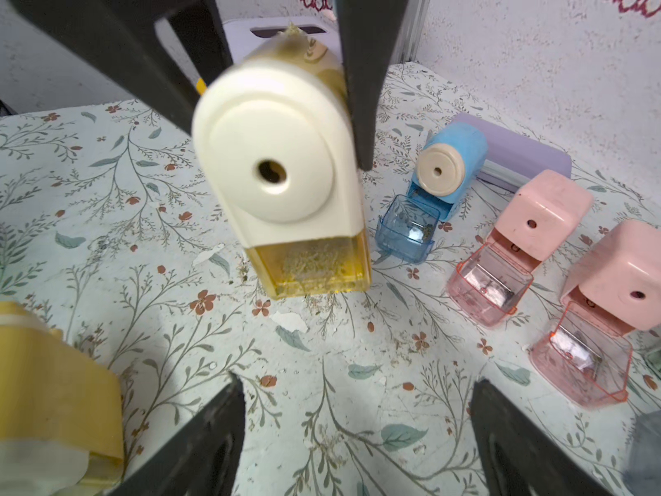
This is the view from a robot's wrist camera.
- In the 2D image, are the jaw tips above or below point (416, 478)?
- above
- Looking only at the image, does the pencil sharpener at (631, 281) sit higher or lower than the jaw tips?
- higher
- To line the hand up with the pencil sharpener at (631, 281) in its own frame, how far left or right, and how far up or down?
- 20.4 cm to the right / 3.0 cm down
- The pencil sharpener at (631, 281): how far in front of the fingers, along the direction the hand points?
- 11.4 cm
